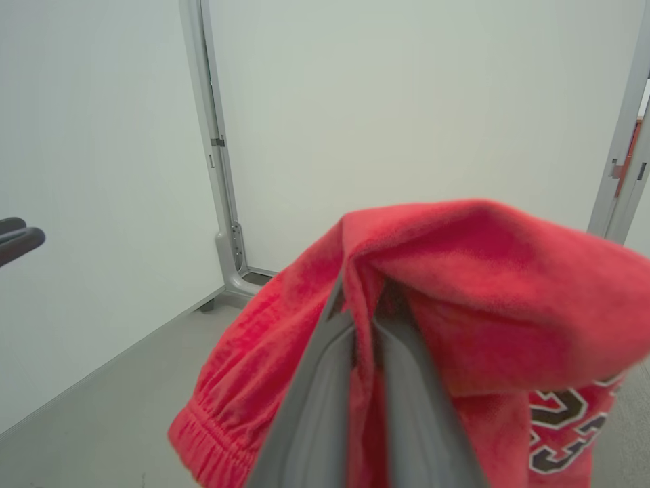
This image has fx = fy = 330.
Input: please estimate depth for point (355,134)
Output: 32.5in
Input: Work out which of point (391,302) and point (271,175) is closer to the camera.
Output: Point (391,302)
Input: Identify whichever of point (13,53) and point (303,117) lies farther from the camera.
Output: Point (303,117)
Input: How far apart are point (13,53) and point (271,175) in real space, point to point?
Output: 22.6in
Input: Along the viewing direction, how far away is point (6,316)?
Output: 23.0in
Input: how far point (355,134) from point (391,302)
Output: 31.1in
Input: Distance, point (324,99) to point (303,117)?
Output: 3.0in
